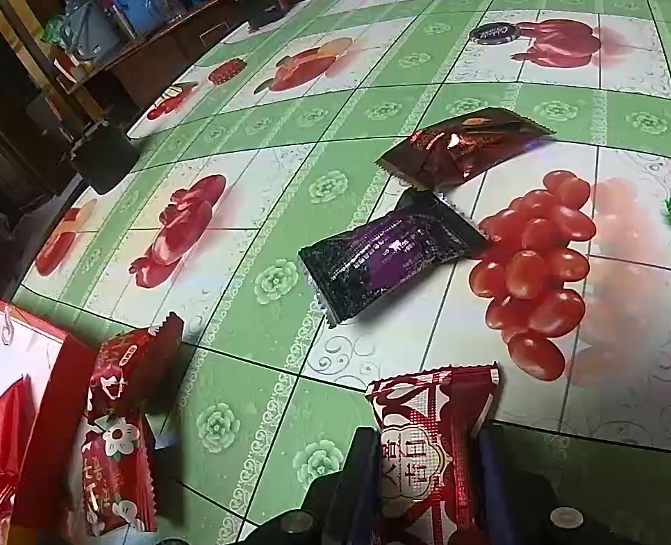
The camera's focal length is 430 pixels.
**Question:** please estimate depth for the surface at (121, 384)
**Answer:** 161 millimeters.

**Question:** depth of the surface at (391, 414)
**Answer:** 119 millimeters.

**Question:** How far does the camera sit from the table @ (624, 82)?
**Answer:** 191 millimeters.

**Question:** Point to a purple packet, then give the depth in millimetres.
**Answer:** (391, 252), 151 millimeters

